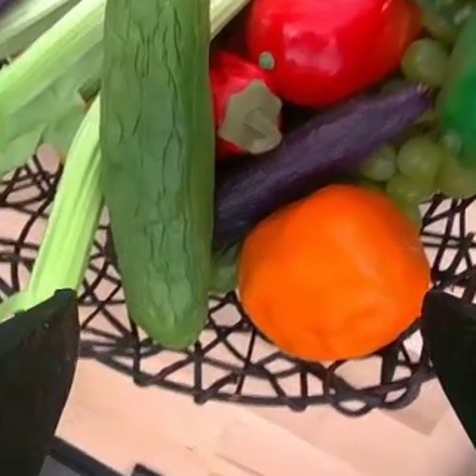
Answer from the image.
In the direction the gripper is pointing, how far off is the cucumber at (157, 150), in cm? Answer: 6.3 cm
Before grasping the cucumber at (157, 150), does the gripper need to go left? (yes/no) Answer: yes
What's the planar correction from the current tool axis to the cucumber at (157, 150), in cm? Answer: left by 2.9 cm, up by 2.4 cm
